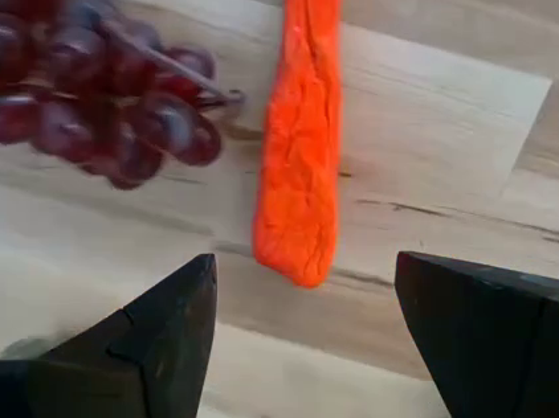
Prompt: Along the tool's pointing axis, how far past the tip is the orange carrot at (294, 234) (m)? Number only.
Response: 0.037

